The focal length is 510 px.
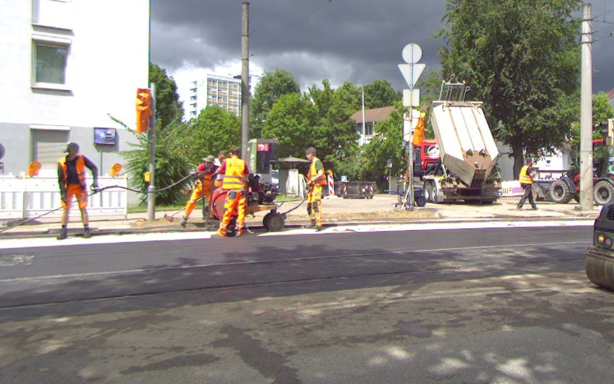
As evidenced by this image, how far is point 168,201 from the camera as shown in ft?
55.9

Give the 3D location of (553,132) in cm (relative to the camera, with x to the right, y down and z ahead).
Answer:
(2004, -458, 3937)

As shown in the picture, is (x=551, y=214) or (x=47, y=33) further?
(x=47, y=33)

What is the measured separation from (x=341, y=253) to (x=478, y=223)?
18.9ft

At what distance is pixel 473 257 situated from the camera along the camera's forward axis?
774cm

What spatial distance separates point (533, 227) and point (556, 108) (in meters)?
30.4

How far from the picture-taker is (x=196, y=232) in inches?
423

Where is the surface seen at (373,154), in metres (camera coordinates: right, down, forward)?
(6.53, -3.54, 48.54)

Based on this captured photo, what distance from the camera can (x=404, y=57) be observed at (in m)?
15.1

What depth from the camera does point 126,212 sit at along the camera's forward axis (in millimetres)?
13769

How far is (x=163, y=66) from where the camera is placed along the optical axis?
62733 mm

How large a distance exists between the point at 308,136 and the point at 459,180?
38.8 meters

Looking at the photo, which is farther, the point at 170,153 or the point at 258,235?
the point at 170,153

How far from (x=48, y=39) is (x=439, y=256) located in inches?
593

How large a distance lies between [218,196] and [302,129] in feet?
154

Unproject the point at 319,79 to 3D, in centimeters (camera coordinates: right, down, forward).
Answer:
(163, -1327, 6192)

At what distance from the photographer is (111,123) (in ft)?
59.0

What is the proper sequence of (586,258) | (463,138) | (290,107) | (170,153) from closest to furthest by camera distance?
(586,258)
(170,153)
(463,138)
(290,107)

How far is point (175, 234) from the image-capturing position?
34.2ft

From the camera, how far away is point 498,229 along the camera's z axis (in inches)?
431

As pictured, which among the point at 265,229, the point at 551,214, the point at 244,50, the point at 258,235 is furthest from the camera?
the point at 244,50

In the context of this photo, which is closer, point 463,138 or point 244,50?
point 463,138

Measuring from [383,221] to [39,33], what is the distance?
41.1ft
